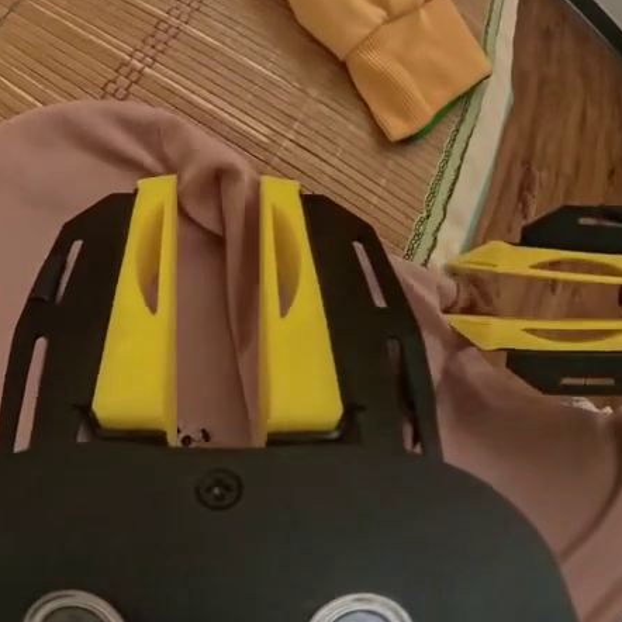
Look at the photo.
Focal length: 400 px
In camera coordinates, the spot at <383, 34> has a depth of 17 cm.
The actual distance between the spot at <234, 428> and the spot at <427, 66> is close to 21 cm.
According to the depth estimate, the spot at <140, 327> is 8 cm from the camera.
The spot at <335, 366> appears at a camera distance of 8 cm.
